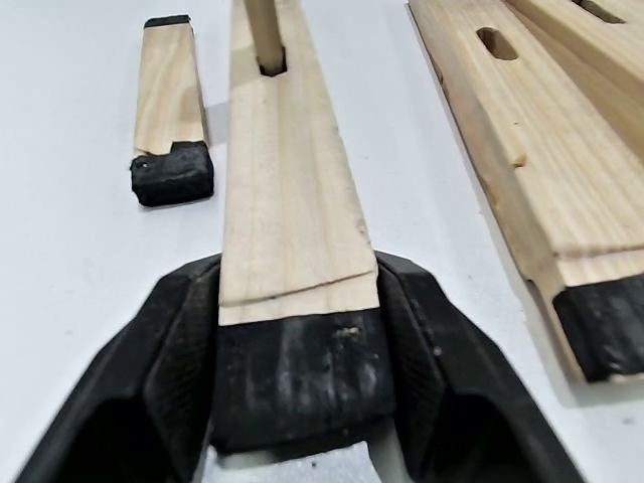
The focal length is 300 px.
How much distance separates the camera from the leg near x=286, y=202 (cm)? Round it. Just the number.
9
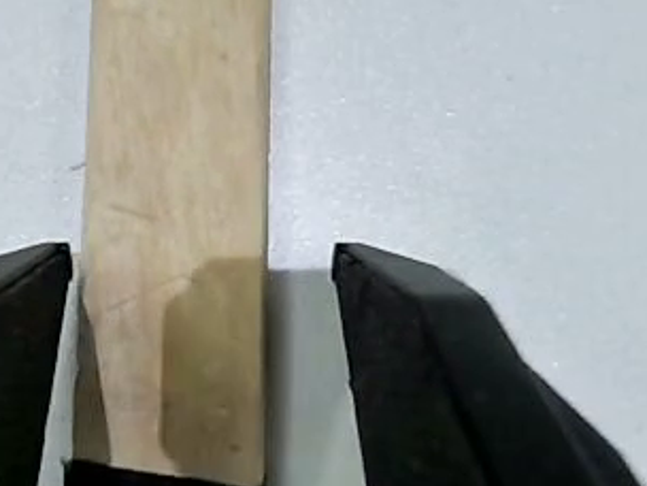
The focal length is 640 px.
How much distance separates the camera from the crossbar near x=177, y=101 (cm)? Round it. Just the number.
10
